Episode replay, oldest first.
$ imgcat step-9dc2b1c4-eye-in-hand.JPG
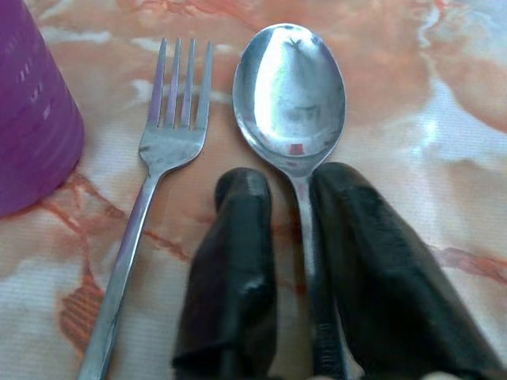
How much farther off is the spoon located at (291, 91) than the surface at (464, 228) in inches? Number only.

1.1

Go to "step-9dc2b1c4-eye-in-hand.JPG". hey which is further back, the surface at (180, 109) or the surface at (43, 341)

surface at (180, 109)

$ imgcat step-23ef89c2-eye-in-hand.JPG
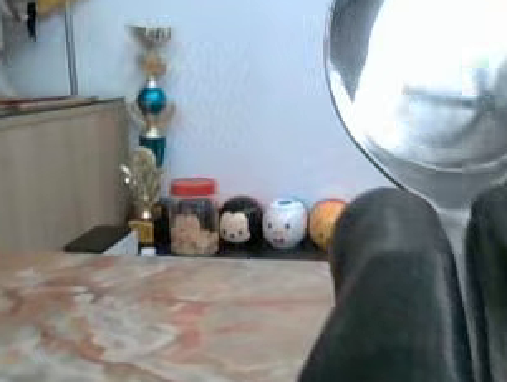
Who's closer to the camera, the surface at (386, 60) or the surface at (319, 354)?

surface at (319, 354)

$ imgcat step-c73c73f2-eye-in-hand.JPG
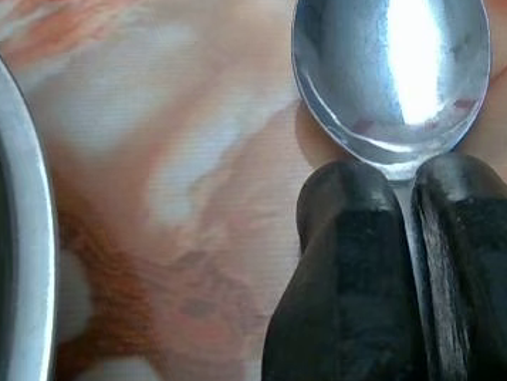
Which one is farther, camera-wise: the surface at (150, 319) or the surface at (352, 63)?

surface at (352, 63)

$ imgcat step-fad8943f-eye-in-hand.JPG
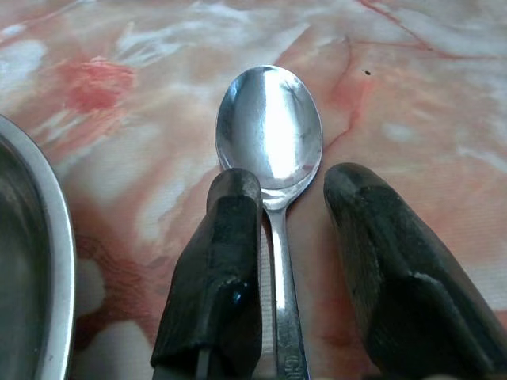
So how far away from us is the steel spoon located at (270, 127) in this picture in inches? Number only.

5.2

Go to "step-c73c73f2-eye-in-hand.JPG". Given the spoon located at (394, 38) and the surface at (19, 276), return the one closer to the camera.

surface at (19, 276)

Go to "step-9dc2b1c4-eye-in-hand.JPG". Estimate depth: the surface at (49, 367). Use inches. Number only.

3.2

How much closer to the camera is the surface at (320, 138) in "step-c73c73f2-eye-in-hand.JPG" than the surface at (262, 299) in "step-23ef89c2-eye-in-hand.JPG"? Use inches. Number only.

25.2

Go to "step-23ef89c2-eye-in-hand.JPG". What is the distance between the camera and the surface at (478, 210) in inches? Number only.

3.5

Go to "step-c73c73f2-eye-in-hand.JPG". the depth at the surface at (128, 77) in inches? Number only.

5.4

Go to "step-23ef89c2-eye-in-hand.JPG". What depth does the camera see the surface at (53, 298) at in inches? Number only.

31.2

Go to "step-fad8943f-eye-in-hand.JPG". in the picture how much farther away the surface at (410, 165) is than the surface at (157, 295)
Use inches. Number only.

1.0

